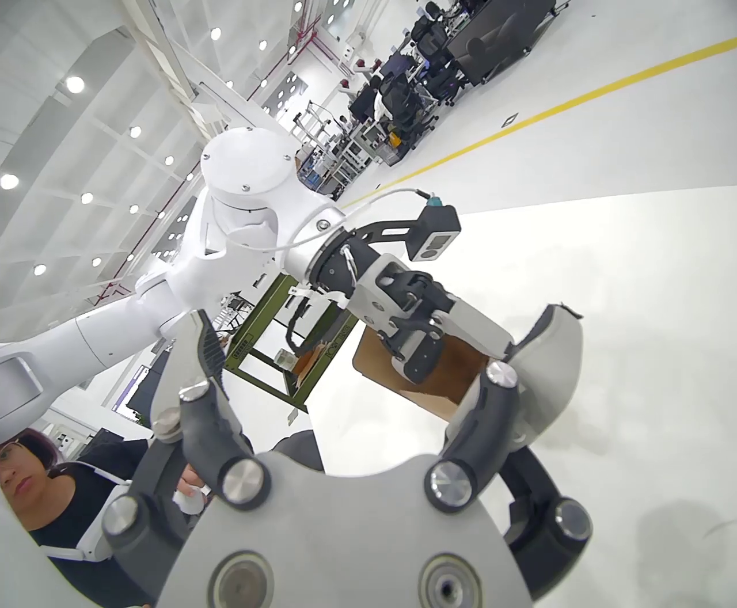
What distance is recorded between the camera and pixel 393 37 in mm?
4836

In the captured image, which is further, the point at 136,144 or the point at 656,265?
the point at 136,144

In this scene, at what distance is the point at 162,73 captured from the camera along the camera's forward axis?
367.4cm

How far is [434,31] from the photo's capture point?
2892 mm

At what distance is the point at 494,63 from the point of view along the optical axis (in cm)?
257.1

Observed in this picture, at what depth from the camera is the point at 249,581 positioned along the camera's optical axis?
0.043 meters

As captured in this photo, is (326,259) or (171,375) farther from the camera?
(326,259)

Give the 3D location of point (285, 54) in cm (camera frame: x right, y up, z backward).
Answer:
(-151.7, 462.9, -524.9)

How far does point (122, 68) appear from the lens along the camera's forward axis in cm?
325.7

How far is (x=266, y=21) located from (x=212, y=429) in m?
6.921

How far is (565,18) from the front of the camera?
2.263m

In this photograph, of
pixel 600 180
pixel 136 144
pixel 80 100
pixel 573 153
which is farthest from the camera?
pixel 136 144

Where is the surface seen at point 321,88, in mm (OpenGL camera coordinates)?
(-807, 3994, -5389)

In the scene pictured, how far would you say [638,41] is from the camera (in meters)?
1.338

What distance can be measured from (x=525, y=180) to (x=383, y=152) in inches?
95.80

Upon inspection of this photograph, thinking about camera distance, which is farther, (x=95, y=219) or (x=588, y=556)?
(x=95, y=219)

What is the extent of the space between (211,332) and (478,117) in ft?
10.410

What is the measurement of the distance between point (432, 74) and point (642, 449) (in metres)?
4.017

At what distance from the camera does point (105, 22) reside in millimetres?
2749

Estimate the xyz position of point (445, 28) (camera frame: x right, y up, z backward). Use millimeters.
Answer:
(921, 2850, -2855)

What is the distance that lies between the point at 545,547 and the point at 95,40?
5.095 metres

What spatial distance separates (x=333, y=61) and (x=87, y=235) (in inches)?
217.08

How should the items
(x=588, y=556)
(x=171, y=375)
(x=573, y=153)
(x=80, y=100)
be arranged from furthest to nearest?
(x=80, y=100) > (x=573, y=153) > (x=588, y=556) > (x=171, y=375)
